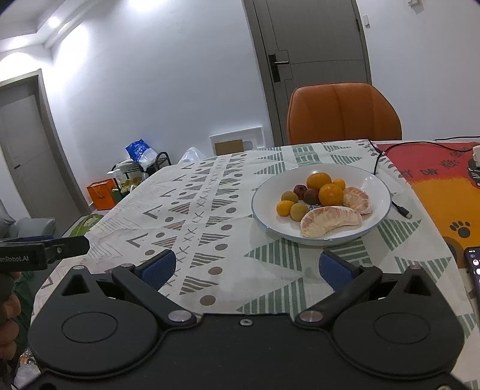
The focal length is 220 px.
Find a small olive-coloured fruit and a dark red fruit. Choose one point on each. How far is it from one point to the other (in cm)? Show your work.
Small olive-coloured fruit: pixel (299, 210), depth: about 31.3 cm
Dark red fruit: pixel (300, 188), depth: about 36.2 cm
Gap in the image plane: about 3.6 cm
Depth gap = 36.2 - 31.3 = 4.9 cm
Straight-line distance = sqrt(gap in the image plane^2 + depth gap^2) = sqrt(3.6^2 + 4.9^2) = 6.1 cm
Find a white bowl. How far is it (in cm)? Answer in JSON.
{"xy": [265, 198], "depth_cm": 35.6}
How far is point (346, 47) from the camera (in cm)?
132.5
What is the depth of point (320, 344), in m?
0.044
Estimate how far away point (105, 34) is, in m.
1.436
